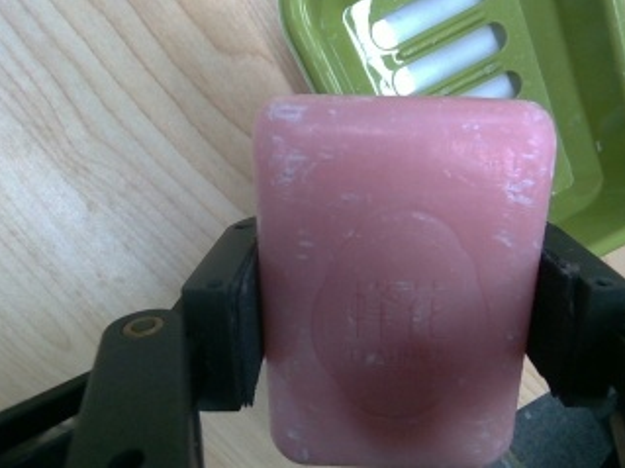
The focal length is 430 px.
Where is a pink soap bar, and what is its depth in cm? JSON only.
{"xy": [402, 181], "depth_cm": 7.2}
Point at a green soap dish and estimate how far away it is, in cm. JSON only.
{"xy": [539, 49], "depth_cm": 14.5}
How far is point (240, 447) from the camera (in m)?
0.197
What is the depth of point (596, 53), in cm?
13.4
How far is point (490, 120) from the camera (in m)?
0.071
